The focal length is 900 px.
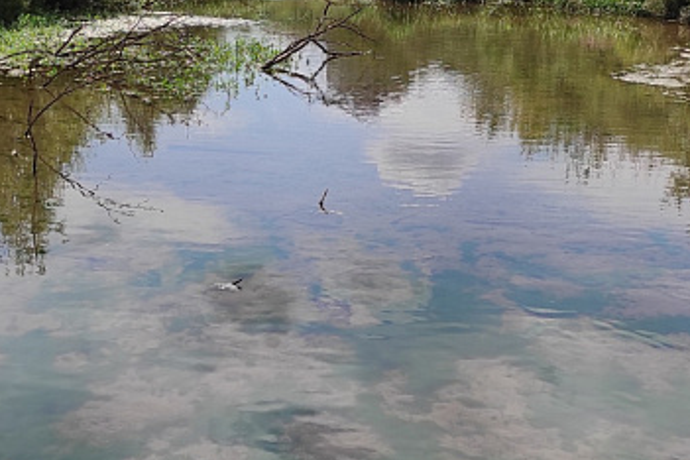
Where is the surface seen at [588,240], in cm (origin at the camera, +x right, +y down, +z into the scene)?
(203, 9, 753)

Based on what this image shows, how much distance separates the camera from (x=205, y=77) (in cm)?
1569

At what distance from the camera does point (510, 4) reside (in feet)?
100

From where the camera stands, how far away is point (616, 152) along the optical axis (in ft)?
35.0

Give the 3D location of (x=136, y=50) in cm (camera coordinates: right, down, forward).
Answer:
(-410, -355, 1765)

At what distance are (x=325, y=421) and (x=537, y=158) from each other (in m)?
6.35

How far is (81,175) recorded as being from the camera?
956 cm

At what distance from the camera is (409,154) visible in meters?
10.5

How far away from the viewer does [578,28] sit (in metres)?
24.5

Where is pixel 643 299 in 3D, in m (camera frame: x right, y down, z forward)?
(2.08, 0.48, 6.31)

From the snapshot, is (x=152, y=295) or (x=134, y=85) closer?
(x=152, y=295)

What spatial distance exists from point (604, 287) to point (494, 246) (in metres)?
1.11

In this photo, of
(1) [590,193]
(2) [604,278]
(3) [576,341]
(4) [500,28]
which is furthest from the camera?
(4) [500,28]

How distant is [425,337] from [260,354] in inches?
41.2

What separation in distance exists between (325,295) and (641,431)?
2427 millimetres

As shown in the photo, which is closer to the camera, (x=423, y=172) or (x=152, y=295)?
(x=152, y=295)

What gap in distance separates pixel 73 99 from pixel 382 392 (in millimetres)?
10215

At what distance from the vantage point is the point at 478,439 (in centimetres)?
463

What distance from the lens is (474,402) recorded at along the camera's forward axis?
196 inches

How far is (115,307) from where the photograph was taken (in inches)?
241

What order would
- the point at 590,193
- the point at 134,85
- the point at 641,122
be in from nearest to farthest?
the point at 590,193
the point at 641,122
the point at 134,85

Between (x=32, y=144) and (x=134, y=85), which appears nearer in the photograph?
(x=32, y=144)

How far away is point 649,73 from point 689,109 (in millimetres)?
3572
